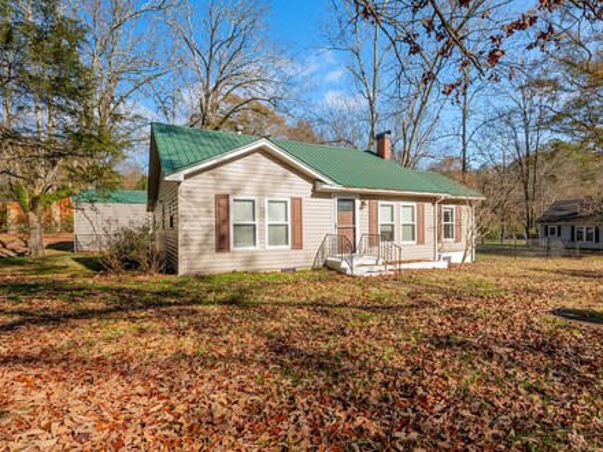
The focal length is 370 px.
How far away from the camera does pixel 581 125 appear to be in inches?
716

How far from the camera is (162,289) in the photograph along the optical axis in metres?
9.47

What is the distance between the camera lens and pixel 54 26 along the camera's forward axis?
28.2 ft

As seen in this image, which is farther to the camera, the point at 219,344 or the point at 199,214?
the point at 199,214

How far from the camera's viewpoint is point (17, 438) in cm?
335

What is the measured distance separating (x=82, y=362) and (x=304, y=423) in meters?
3.19

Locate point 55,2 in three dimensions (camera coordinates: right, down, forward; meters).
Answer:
(-5.58, -5.19, 9.34)

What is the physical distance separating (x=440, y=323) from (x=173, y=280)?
24.2 ft

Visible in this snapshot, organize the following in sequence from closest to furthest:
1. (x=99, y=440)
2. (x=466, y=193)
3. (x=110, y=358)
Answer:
1. (x=99, y=440)
2. (x=110, y=358)
3. (x=466, y=193)

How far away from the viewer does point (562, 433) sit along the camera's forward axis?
2.93 meters

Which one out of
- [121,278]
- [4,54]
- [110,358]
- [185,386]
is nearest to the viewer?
[185,386]

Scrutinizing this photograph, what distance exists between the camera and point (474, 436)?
3.00 metres

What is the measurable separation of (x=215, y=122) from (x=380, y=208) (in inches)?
626

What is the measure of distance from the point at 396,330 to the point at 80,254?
18874mm

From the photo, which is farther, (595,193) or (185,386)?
(595,193)

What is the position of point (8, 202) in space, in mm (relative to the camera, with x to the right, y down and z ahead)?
(-19239, -1630, 27611)

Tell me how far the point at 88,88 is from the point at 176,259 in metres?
4.89

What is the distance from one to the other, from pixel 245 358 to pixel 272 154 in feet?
26.0

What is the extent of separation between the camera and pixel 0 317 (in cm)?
707

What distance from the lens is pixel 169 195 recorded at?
12.6 metres

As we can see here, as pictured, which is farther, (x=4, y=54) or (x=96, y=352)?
(x=4, y=54)

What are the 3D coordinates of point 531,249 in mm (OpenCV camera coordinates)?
(16020, 1669, 23554)

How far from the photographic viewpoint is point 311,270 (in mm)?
12510
